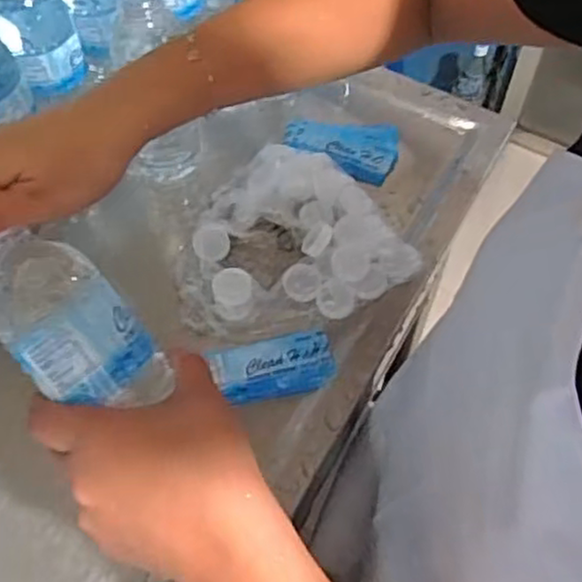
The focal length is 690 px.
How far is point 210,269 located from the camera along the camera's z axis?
58.4 cm

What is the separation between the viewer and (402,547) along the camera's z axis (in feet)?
1.40

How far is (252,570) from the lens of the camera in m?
0.32

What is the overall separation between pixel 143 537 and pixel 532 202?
23.9 centimetres

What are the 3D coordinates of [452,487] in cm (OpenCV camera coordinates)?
(7.3, 8.8, 32.5)

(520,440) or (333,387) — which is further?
(333,387)

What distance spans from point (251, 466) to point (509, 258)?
155 millimetres

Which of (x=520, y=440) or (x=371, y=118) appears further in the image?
(x=371, y=118)

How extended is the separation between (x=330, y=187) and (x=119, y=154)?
28.8 cm

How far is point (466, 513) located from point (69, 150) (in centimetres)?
24.8

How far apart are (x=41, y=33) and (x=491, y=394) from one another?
463 millimetres

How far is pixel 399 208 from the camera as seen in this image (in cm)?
62.3

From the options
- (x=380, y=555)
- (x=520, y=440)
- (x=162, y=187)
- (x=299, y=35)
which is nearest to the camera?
(x=520, y=440)

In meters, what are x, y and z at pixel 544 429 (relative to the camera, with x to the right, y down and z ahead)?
(0.089, 0.048, 0.250)

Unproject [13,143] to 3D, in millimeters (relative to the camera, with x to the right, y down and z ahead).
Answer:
(-133, -71, 331)

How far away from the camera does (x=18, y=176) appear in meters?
0.33

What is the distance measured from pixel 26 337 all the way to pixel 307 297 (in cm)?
27.1

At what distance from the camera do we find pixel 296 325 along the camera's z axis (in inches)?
22.42

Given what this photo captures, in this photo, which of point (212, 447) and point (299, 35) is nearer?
point (212, 447)

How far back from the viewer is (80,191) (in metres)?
0.35

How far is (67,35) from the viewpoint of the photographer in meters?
0.56

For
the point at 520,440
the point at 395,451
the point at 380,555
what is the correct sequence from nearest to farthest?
the point at 520,440
the point at 395,451
the point at 380,555

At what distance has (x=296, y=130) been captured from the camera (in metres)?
0.67
